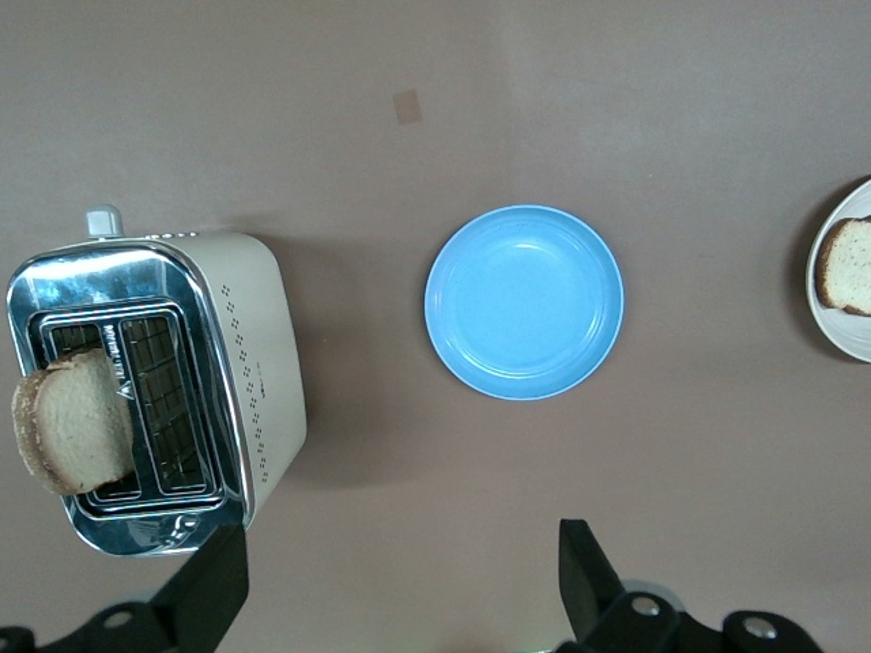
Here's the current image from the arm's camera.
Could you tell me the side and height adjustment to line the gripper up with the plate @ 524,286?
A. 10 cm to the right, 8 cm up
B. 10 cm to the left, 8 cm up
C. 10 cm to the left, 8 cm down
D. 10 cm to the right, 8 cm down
A
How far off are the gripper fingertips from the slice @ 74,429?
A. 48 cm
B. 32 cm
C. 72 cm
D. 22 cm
B
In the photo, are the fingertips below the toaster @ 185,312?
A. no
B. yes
B
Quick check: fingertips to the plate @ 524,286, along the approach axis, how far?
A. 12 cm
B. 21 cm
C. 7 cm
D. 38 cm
D
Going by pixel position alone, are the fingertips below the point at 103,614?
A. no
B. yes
A
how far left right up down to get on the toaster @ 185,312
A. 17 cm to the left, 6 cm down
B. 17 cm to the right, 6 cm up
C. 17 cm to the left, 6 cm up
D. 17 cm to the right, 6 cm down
C
